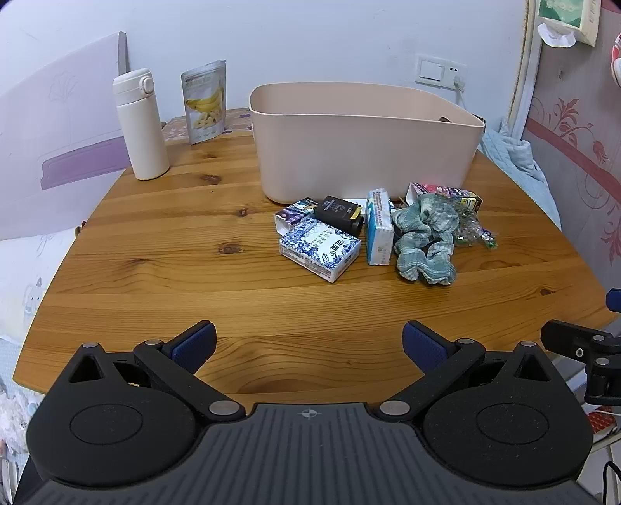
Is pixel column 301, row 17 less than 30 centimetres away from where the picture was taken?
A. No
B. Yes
A
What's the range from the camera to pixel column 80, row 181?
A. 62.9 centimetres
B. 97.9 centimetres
A
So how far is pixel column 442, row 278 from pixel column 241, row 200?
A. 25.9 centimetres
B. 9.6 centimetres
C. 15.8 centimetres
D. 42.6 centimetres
A
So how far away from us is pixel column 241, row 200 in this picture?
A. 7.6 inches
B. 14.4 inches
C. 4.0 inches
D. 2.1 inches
B
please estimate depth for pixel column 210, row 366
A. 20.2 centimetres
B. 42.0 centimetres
A
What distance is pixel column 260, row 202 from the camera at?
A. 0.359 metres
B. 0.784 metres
A
